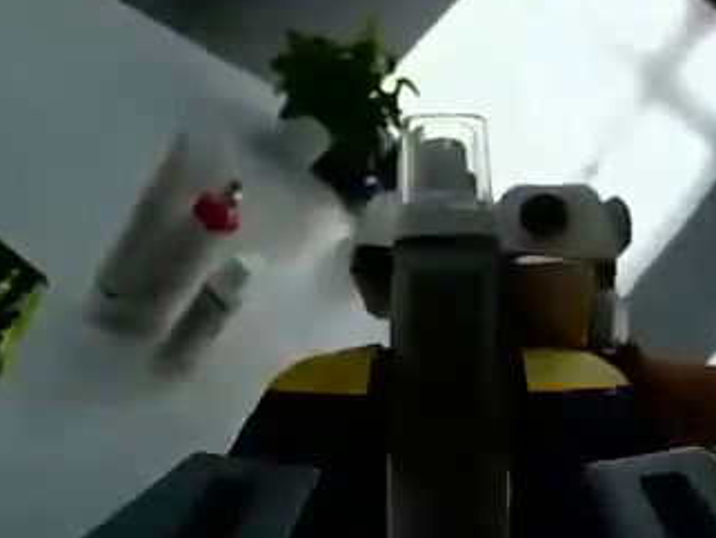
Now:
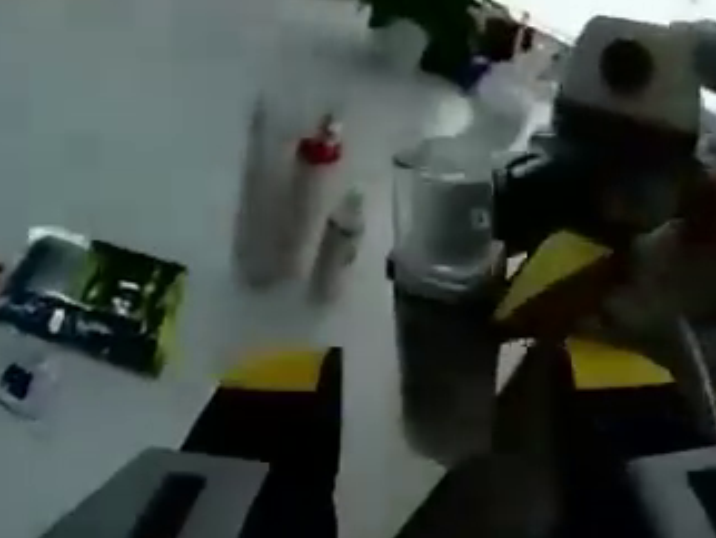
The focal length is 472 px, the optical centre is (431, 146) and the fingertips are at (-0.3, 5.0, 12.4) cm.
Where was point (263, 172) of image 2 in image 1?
[161, 211]
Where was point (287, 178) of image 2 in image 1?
[178, 229]
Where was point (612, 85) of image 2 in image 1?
[528, 230]
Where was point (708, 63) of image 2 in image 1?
[619, 230]
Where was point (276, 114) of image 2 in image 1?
[191, 158]
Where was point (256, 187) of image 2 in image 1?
[149, 225]
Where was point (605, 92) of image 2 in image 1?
[523, 233]
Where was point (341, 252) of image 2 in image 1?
[210, 322]
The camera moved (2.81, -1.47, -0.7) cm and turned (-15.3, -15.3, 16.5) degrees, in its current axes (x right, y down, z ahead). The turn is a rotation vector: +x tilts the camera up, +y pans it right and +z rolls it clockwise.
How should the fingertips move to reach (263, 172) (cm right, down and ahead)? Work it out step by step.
Same point in image 1: (161, 211)
Lens distortion: too large to triangulate
Depth ~ 33.0 cm
Right of the camera ~ -12.3 cm
Down from the camera ~ 1.9 cm
From the fingertips = (right, down, depth) - fingertips = (-12.3, 1.9, 33.0) - (-0.3, 5.0, 12.4) = (-12.0, -3.1, 20.6) cm
Is that point where the fingertips would close? no
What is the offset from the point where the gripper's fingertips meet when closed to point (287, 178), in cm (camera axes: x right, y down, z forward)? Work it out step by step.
Same point in image 1: (178, 229)
Lens distortion: too large to triangulate
Depth ~ 36.3 cm
Right of the camera ~ -11.4 cm
Down from the camera ~ 2.6 cm
From the fingertips = (right, down, depth) - fingertips = (-11.4, 2.6, 36.3) - (-0.3, 5.0, 12.4) = (-11.1, -2.4, 23.9) cm
Is that point where the fingertips would close? no
